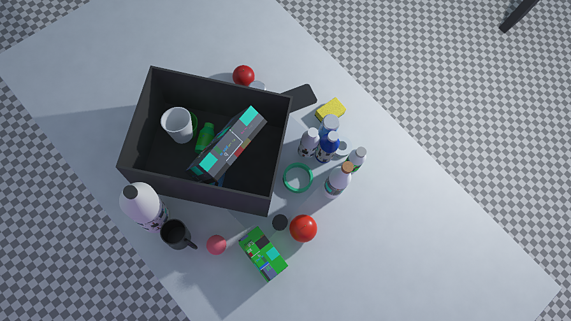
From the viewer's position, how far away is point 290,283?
49.91 inches

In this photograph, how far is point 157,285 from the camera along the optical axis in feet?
6.534

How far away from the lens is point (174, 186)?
117.8 cm

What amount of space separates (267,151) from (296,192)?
0.157m

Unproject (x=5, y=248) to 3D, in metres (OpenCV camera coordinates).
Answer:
(-1.261, 0.397, 1.987)

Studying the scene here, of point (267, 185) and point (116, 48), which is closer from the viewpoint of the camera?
point (267, 185)

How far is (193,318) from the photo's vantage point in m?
1.216

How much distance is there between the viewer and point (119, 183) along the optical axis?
1.318 metres

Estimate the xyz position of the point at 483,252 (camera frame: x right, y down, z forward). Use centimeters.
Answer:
(60.4, 28.1, 134.6)

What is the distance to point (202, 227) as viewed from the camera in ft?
4.256

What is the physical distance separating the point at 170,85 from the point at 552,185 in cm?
205.1

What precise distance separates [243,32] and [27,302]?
149.7 centimetres

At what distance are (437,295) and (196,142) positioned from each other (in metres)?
0.857

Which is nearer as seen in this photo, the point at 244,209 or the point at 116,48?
the point at 244,209

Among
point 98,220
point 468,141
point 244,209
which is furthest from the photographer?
point 468,141

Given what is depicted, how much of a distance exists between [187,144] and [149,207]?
352 millimetres

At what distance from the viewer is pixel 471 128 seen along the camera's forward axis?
7.826 feet

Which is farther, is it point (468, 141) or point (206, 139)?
point (468, 141)

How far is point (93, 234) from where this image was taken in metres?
2.040

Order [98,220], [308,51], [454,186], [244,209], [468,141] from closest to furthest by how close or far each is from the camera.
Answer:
[244,209] < [454,186] < [308,51] < [98,220] < [468,141]

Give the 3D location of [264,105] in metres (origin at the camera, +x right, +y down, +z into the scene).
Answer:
(-0.060, -0.161, 1.287)

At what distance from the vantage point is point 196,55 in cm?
148.0

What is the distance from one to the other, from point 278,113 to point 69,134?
64.8 centimetres
